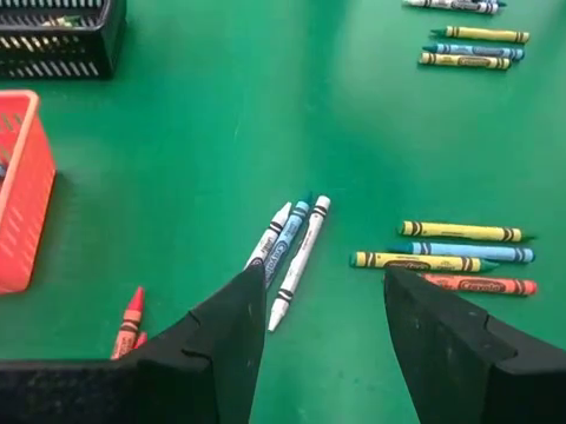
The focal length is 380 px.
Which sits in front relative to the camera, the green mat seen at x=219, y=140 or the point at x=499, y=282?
Closer: the point at x=499, y=282
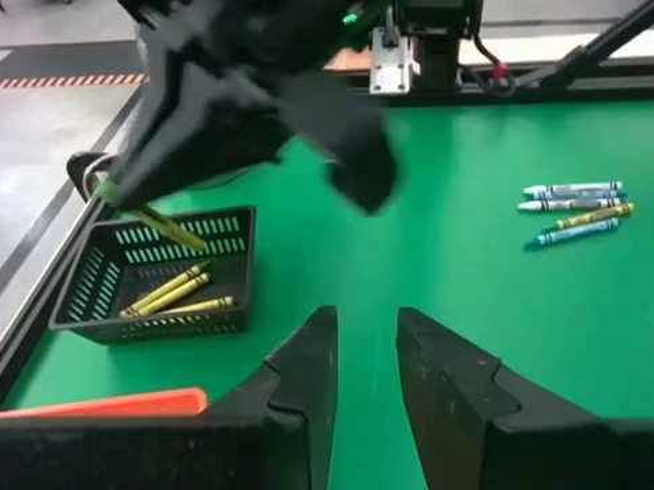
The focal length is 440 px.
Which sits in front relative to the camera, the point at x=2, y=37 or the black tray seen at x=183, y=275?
Closer: the black tray seen at x=183, y=275
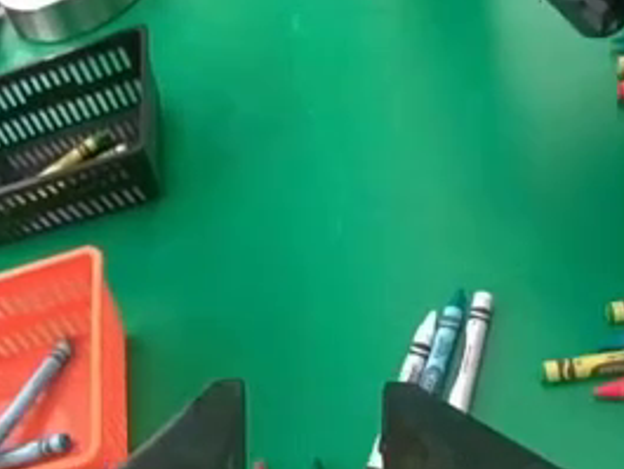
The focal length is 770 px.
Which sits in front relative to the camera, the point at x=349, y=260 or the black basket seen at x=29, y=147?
Closer: the point at x=349, y=260
